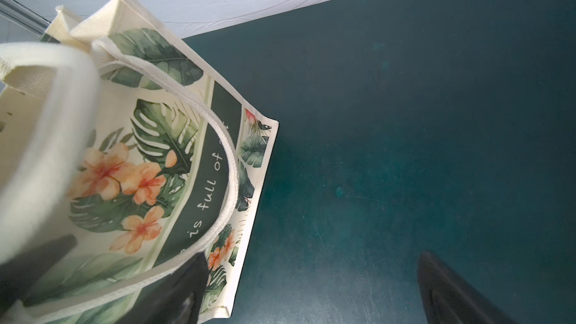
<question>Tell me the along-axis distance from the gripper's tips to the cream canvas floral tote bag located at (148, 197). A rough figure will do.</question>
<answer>9 centimetres.</answer>
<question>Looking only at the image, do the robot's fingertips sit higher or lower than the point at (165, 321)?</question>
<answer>Higher.</answer>
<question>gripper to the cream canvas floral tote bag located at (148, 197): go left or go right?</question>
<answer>Left.</answer>
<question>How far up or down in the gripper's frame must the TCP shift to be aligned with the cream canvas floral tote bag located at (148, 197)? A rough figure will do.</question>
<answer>Down by 4 centimetres.</answer>
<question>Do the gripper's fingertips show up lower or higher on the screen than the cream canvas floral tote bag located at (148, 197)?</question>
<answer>Lower.</answer>
